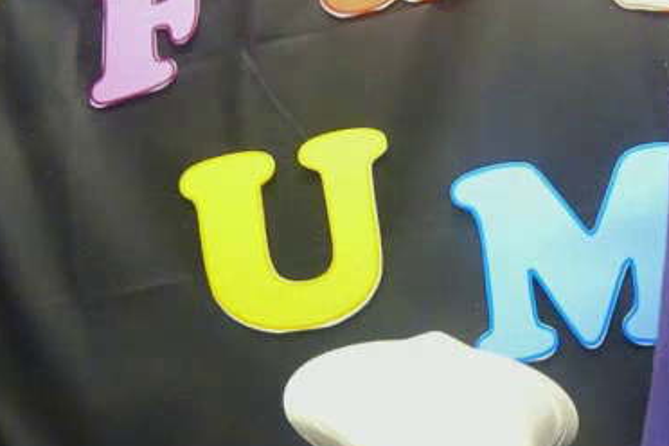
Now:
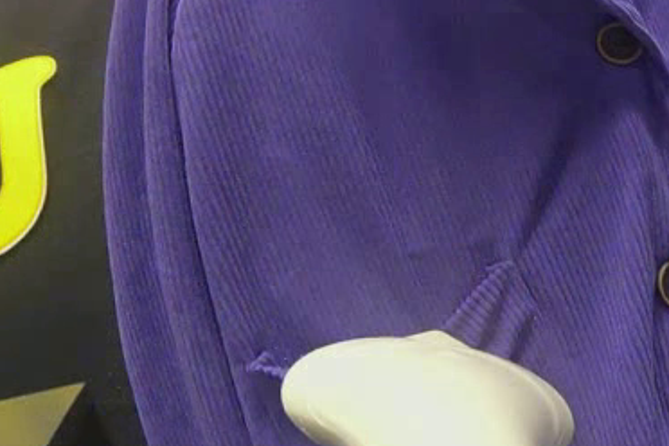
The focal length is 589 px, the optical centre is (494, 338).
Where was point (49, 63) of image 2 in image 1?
[379, 138]
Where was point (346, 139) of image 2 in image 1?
out of view
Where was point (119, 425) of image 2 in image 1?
out of view
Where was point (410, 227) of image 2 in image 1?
out of view
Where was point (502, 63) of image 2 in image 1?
out of view
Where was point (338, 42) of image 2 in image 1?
out of view
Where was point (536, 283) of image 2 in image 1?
out of view
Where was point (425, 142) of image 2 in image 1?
out of view
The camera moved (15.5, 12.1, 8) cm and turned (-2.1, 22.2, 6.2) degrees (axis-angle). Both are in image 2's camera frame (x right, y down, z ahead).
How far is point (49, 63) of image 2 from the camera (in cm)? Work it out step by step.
In image 1: (379, 138)
Lens distortion: too large to triangulate
Estimated depth: about 55.1 cm
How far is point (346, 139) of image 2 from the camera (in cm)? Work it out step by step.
In image 1: out of view, so can't triangulate
Estimated depth: about 21.8 cm
